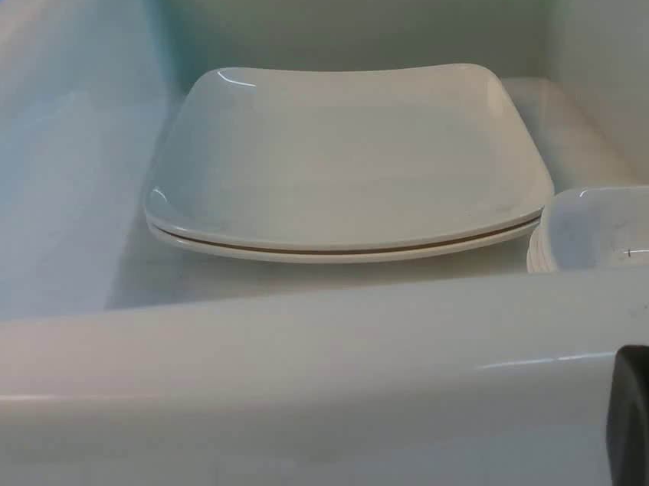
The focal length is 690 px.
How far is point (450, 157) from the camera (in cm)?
46.7
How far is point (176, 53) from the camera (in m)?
0.565
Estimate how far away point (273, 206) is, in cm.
40.9
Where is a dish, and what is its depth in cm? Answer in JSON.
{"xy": [375, 159], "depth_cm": 46.4}
